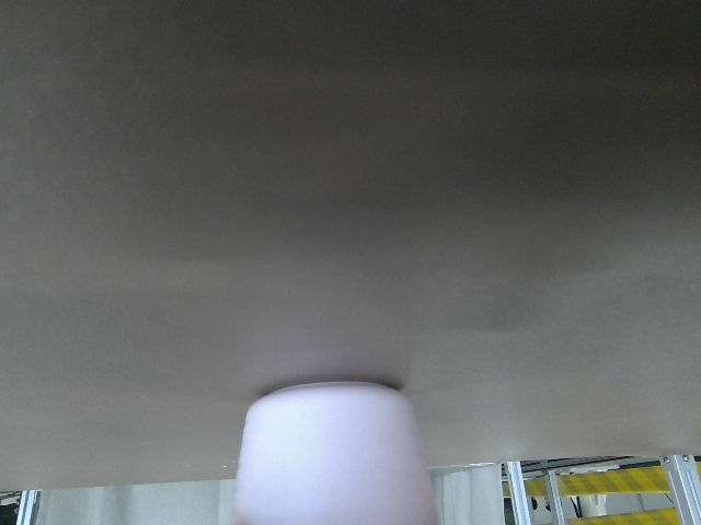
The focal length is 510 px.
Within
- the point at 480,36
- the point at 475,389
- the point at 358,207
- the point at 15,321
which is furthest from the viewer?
the point at 475,389

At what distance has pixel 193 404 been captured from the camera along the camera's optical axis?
17.5 cm

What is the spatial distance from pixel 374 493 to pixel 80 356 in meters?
0.075

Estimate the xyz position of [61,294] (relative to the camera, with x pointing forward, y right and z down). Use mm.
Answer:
(82, -47, 5)

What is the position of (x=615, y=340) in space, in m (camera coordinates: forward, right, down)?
(0.131, 0.068, 0.019)

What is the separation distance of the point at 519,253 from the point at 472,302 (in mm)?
21

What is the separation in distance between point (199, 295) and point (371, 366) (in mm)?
66

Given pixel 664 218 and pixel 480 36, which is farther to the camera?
pixel 664 218

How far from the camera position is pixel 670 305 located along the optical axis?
10.7 centimetres

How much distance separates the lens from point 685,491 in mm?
710

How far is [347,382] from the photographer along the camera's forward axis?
0.146m

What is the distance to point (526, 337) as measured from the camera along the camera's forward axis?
0.123 metres

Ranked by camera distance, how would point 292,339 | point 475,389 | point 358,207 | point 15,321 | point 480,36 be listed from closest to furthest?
point 480,36, point 358,207, point 15,321, point 292,339, point 475,389

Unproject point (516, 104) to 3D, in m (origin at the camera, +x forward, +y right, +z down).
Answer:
(0.048, 0.016, -0.015)

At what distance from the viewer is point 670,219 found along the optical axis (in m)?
0.072

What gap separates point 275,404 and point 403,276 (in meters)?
0.073

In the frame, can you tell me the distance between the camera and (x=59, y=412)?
17.4cm

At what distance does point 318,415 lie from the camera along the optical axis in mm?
132

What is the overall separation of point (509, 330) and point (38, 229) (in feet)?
0.311

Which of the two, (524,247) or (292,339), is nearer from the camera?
(524,247)

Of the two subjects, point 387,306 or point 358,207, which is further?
point 387,306

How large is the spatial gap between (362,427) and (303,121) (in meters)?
0.100

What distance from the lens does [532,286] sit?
9.2cm
